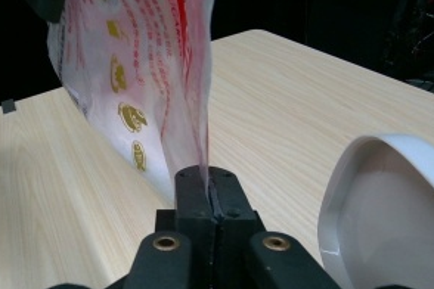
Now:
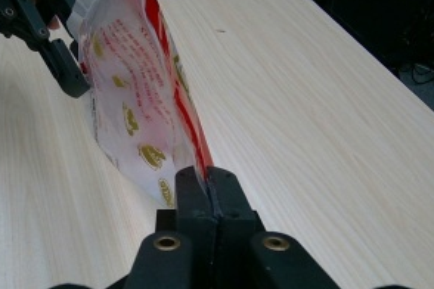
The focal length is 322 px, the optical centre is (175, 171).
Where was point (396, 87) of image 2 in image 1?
[370, 76]
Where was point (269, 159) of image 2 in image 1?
[261, 155]
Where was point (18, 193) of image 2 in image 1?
[29, 228]
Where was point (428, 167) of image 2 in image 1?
[423, 129]
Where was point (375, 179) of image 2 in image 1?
hidden
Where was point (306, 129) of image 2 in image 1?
[291, 124]
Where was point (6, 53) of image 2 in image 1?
[15, 127]
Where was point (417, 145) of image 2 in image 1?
[405, 114]
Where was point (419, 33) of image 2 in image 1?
[399, 53]
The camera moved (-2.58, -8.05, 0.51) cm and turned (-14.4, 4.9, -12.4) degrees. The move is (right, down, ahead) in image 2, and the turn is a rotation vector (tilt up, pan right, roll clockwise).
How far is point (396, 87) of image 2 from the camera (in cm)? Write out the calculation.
In image 1: (370, 76)
Lens distortion: small
Corrected for the turn = (370, 76) rotated by (14.4, -4.9, 12.4) degrees = (375, 33)
Disparity in y = 33 − 87 = -54 px
Pixels from centre = 33 − 171 = -138 px
Depth = (focal length × move down − pixels from centre × move ahead) ÷ disparity = (322 × (-8.05) − (-138) × 0.51) ÷ (-54) = (-2592.1 − (-70.38)) ÷ (-54) = -2521.72 ÷ (-54) = 46.7 cm
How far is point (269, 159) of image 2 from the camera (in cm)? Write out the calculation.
In image 1: (261, 155)
Lens distortion: small
Corrected for the turn = (261, 155) rotated by (14.4, -4.9, 12.4) degrees = (245, 90)
Disparity in y = 90 − 159 = -69 px
Pixels from centre = 90 − 171 = -81 px
Depth = (focal length × move down − pixels from centre × move ahead) ÷ disparity = (322 × (-8.05) − (-81) × 0.51) ÷ (-69) = (-2592.1 − (-41.31)) ÷ (-69) = -2550.79 ÷ (-69) = 37.0 cm
